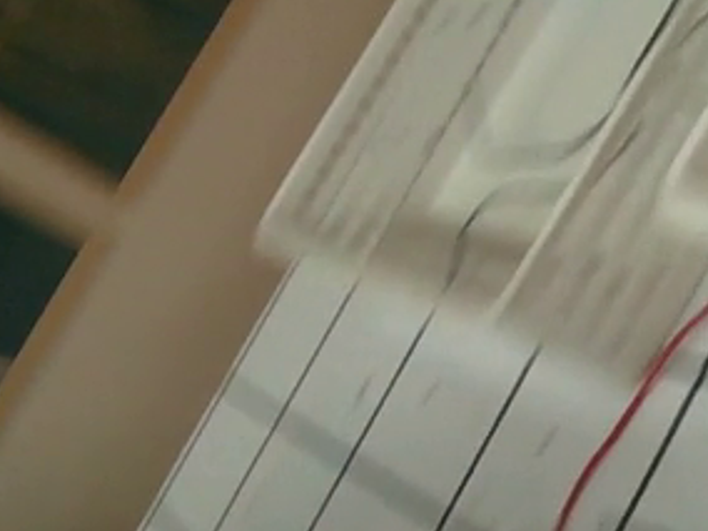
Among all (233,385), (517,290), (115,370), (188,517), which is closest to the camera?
(517,290)

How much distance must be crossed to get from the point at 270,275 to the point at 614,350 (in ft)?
1.51

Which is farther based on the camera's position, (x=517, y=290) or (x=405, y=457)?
(x=405, y=457)

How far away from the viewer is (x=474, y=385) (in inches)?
18.40

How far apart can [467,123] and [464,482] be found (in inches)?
9.59

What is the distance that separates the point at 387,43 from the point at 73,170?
27.2cm

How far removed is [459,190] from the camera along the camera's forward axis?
573 mm

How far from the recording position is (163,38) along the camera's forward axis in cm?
75.4

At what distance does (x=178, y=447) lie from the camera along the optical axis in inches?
30.44

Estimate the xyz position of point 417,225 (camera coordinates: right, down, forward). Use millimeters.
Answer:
(38, -23, 588)

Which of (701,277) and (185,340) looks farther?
(185,340)

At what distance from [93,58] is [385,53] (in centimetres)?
25.3

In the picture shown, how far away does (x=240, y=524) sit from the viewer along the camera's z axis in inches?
22.93

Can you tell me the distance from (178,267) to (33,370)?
0.409 ft

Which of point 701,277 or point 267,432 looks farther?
point 267,432

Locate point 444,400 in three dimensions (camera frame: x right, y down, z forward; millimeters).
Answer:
(45, 66, 482)

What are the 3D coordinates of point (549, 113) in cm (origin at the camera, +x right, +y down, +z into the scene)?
(10.6, -8.2, 53.9)

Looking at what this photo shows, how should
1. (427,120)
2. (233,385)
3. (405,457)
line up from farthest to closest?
(233,385) > (427,120) > (405,457)

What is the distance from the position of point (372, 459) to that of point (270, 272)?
31.5 cm

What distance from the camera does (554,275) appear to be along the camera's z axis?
1.127 feet

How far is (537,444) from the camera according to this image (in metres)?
0.41

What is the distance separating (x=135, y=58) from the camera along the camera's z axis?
2.449 ft

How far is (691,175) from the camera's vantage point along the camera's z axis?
0.30m
